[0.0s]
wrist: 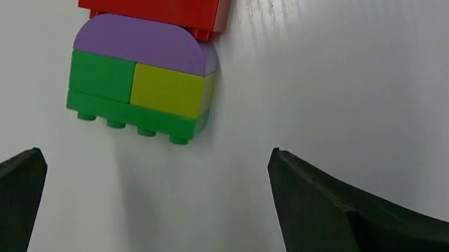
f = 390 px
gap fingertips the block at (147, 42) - 0.054 m
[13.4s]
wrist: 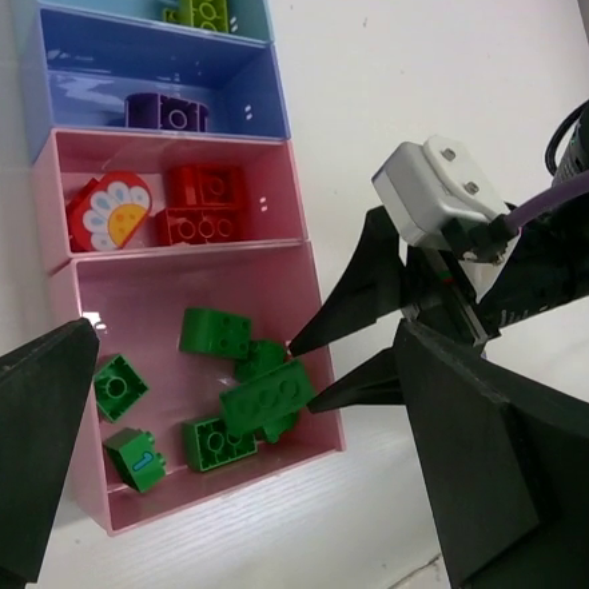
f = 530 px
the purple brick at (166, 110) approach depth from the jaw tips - 0.244 m
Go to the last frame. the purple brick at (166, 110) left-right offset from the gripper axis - Left by 0.063 m
